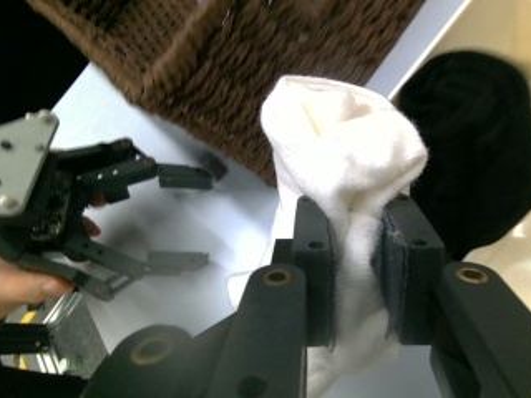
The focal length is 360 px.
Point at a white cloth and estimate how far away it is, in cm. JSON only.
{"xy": [350, 153], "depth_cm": 8.1}
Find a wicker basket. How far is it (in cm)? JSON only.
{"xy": [194, 57], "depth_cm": 16.2}
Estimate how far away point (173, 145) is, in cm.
33.1
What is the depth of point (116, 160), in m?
0.262
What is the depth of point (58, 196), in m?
0.232
